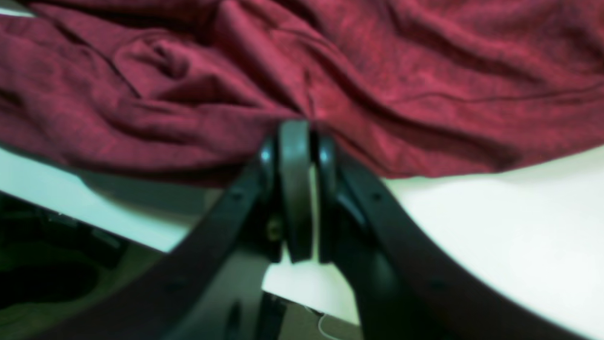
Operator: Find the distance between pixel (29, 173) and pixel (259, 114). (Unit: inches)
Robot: 5.4 in.
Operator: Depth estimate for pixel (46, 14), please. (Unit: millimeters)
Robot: 180 mm.
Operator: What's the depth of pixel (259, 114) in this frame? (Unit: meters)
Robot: 0.150 m.
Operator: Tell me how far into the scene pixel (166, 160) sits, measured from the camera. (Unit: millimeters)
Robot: 155 mm.
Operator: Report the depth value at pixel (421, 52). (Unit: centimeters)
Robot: 16.8 cm.
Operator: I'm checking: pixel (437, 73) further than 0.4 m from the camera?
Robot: No.
